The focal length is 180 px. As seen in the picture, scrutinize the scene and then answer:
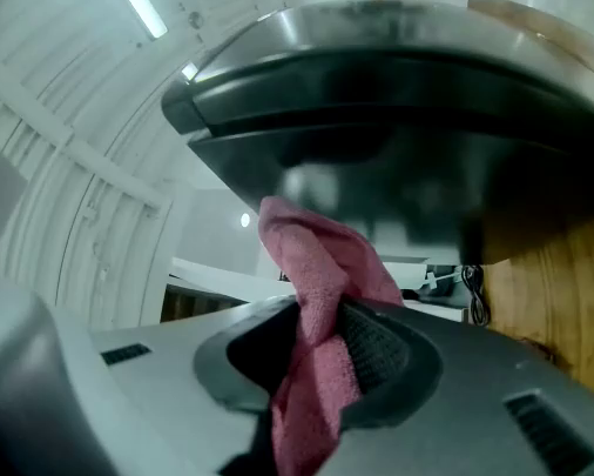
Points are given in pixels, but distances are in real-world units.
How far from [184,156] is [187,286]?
1.38 meters

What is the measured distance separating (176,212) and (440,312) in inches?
91.22

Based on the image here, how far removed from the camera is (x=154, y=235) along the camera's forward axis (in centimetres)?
139.9

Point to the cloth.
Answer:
[316,302]

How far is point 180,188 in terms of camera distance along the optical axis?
1.54m

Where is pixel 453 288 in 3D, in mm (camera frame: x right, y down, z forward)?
(1181, 437, 1062)

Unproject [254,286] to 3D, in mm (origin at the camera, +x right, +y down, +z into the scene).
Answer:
(-307, 346, 1270)

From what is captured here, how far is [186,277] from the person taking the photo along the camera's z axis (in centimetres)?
147.6

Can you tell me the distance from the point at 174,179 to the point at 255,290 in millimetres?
1373

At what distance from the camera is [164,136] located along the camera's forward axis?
1.45 m

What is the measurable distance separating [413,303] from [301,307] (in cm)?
150.4

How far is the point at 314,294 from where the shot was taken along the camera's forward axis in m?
0.10

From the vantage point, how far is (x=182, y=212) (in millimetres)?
1617

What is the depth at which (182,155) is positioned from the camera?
162.4cm

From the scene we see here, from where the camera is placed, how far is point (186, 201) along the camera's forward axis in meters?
1.63
